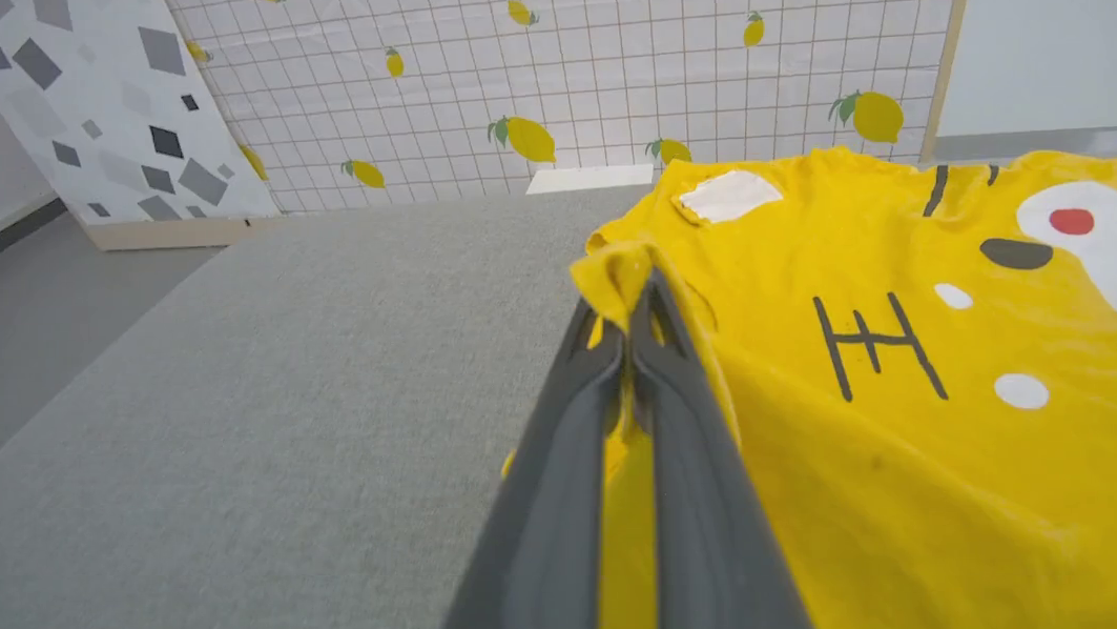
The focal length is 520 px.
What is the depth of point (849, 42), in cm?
78.4
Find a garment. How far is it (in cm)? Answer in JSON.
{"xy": [968, 473], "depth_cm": 18.2}
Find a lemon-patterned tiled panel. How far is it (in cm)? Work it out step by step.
Location: (567, 44)
Endpoints: (202, 48), (953, 48)
Size in pixels = 953 - 202 = 751 px
True size ≈ 125.0 cm
Distance from the camera = focal length · true size / size in pixels = 520 · 125.0 / 751 = 86.6 cm
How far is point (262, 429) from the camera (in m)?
0.253
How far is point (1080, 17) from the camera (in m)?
0.875
